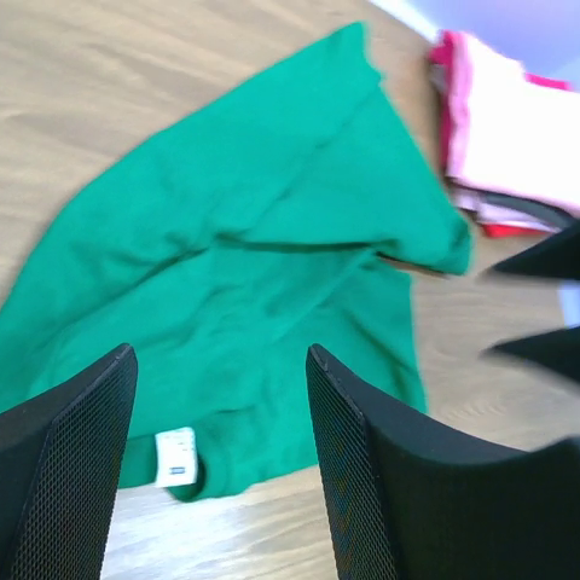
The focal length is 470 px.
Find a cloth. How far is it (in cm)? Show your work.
Location: (224, 250)
Edges: (105, 173), (265, 479)
Size in the image = √((265 − 105)² + (479 − 173)²) = 345 px
True size ≈ 24.2 cm
Distance = focal length × true size / size in the image = 470 × 24.2 / 345 = 33.0 cm
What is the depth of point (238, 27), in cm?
44.1
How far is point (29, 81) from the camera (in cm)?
30.9
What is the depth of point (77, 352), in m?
0.284
